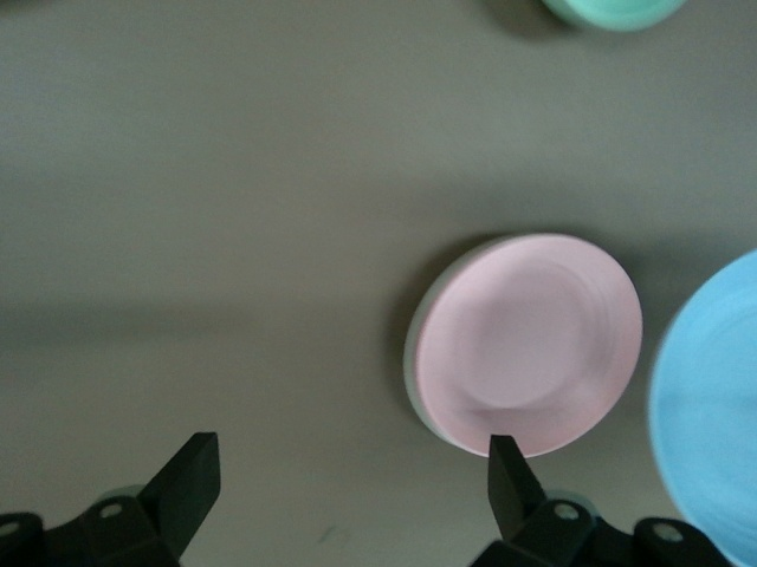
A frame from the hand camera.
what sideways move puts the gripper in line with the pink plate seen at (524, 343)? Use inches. 5.1 in to the right
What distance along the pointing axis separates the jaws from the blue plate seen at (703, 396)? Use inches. 9.2 in
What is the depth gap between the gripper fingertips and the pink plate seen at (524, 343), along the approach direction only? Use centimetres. 22.5 cm
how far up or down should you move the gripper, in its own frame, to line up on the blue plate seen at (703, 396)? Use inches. 2.1 in down
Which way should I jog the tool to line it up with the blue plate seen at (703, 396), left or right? Right
